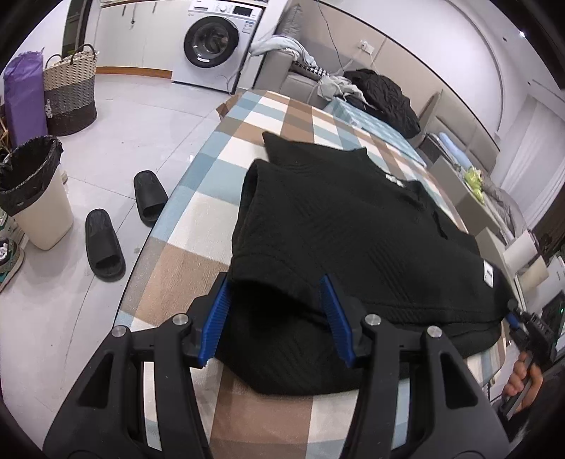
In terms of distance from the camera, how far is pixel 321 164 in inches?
12.40

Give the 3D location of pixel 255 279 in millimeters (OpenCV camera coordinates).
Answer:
(-12, 31, 118)

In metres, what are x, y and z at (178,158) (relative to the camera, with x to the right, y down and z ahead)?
(-0.521, -0.346, 1.035)

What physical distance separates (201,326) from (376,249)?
0.180 meters

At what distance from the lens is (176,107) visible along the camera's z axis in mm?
1391

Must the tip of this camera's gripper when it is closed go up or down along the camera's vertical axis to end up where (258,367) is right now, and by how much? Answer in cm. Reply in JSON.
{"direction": "down", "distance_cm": 5.9}

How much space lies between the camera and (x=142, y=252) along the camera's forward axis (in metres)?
0.157

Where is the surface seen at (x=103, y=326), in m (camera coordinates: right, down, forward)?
(-0.519, 0.308, 0.443)

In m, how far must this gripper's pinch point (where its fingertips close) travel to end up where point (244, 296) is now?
0.029

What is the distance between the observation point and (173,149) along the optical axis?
1064 millimetres

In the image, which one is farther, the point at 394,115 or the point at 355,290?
the point at 394,115

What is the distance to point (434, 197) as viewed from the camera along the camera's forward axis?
539mm

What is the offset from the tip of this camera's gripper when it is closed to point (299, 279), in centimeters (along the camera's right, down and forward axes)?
(1.5, 0.2, 1.0)

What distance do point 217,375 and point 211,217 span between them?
0.145 m

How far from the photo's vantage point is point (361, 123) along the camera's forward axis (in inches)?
45.35

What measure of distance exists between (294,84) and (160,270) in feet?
5.994

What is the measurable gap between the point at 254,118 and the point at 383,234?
0.328 meters

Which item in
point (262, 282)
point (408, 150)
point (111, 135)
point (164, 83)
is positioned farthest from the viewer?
point (164, 83)

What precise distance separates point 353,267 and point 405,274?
63mm

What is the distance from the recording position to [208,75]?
5.571 feet

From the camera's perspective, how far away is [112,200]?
72.3 centimetres

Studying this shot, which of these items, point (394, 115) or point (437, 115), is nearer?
point (394, 115)

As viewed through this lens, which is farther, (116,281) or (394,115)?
(394,115)

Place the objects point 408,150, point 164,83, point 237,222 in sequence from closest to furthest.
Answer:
point 237,222
point 408,150
point 164,83

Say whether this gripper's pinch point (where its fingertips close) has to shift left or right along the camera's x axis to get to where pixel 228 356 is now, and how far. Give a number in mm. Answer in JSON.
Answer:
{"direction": "left", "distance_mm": 32}

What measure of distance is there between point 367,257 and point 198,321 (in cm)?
16.7

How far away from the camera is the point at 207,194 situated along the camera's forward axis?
0.750 ft
